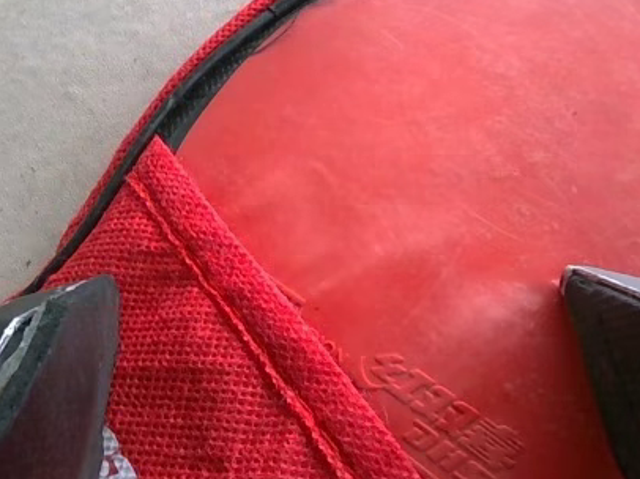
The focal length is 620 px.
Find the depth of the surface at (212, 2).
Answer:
0.139 meters
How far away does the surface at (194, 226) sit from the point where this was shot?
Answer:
0.109 meters
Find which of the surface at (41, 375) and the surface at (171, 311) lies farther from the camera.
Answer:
The surface at (171, 311)
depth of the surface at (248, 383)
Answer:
0.097 meters
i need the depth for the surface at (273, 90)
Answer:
0.116 meters
